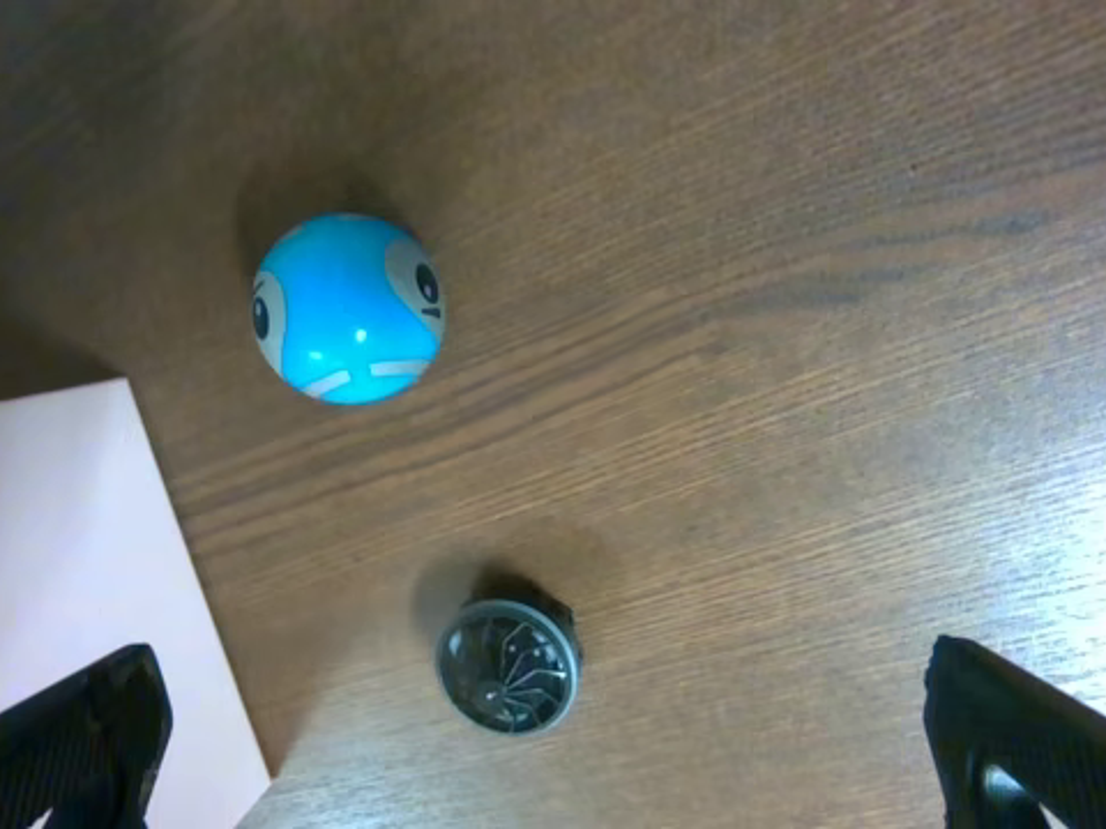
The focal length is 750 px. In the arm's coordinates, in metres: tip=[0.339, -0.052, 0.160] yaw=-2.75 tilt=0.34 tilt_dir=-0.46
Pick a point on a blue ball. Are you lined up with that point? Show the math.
Blue ball: at (344, 302)
Going straight down, the gripper lands at: (640, 427)
Offset right in the image: about -0.082 m
Offset up in the image: about 0.043 m
Image right, in the arm's axes = (cos(yaw), sin(yaw)) = (cos(-2.75), sin(-2.75)) = (-0.924, -0.382)
Image up, in the arm's axes = (-sin(yaw), cos(yaw)) = (0.382, -0.924)
Move = offset right * image right + offset up * image up = -0.082 * (-0.924, -0.382) + 0.043 * (0.382, -0.924) = (0.092, -0.008) m
Target = tip + move = (0.339, -0.052) + (0.092, -0.008) = (0.431, -0.060) m
Distance to move = sqrt(0.092^2 + (-0.008)^2) = 0.092 m
Lined up (within 0.02 m)? 0.092 >= 0.02, so no
